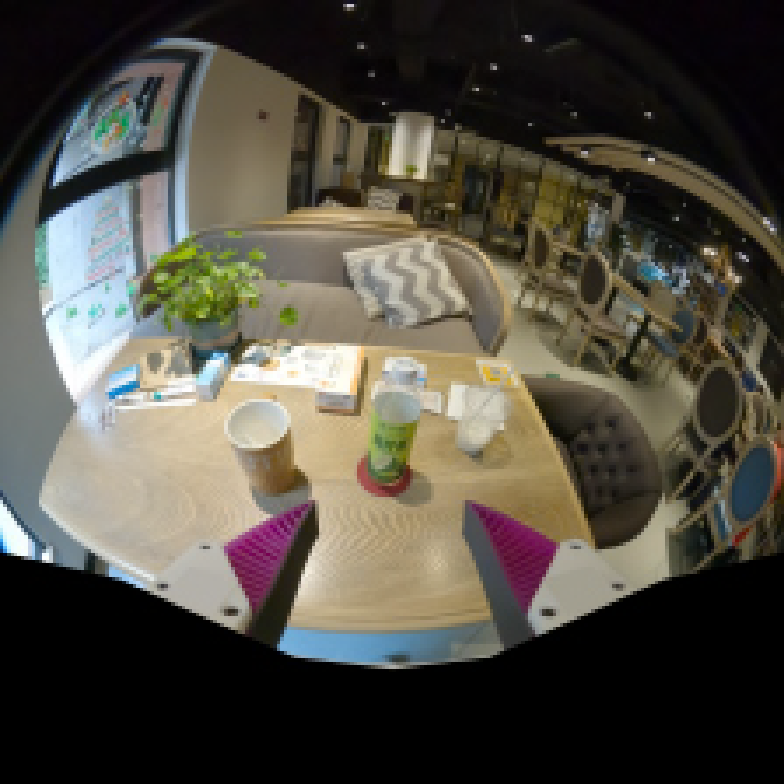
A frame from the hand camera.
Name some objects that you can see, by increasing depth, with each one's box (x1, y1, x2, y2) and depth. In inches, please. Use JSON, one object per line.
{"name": "green cup", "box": [368, 388, 420, 486], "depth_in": 14.5}
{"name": "brown paper cup", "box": [224, 399, 294, 497], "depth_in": 16.4}
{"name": "red round coaster", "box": [357, 455, 410, 497], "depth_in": 18.8}
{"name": "clear plastic cup", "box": [455, 385, 511, 455], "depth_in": 19.8}
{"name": "green potted plant", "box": [140, 234, 298, 357], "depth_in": 20.6}
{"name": "white and orange box", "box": [315, 346, 364, 413], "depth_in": 21.9}
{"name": "blue and white box", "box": [196, 354, 231, 402], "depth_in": 22.4}
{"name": "gray tufted armchair", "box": [525, 378, 662, 550], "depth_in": 27.8}
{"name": "gray chevron pillow", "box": [364, 242, 472, 329], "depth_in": 51.3}
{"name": "gray sofa", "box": [133, 220, 511, 354], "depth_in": 55.6}
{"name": "wooden chair", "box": [556, 252, 626, 371], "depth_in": 74.2}
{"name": "wooden chair", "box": [518, 224, 578, 318], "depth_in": 101.6}

